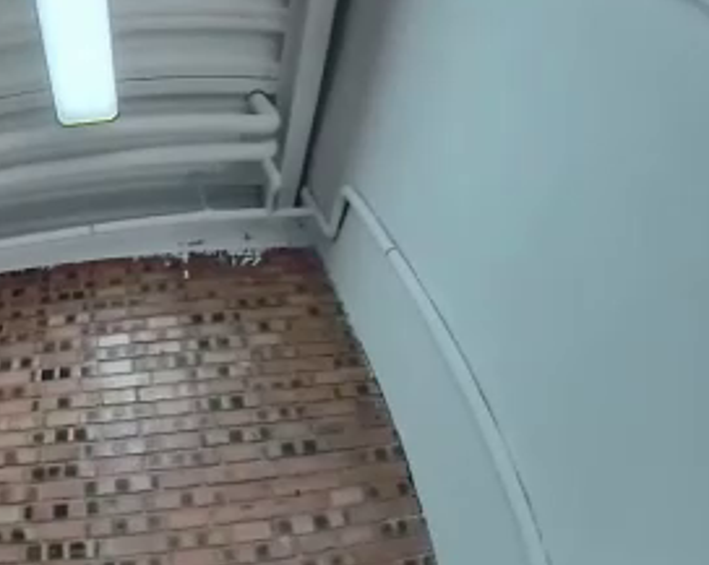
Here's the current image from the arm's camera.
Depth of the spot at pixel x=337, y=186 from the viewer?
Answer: 1.65 meters
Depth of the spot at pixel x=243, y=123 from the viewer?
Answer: 1.51 meters
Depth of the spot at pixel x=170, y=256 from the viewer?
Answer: 1.54 meters
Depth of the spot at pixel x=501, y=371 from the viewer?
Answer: 0.95 meters
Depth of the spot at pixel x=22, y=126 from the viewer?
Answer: 1.30 meters
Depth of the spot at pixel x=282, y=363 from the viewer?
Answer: 1.33 meters
